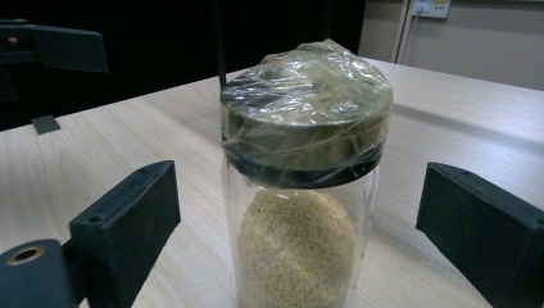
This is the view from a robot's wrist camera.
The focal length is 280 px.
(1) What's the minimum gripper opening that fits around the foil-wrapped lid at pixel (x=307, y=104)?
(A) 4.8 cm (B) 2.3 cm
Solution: (A) 4.8 cm
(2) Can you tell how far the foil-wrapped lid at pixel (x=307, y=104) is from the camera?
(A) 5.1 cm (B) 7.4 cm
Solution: (B) 7.4 cm
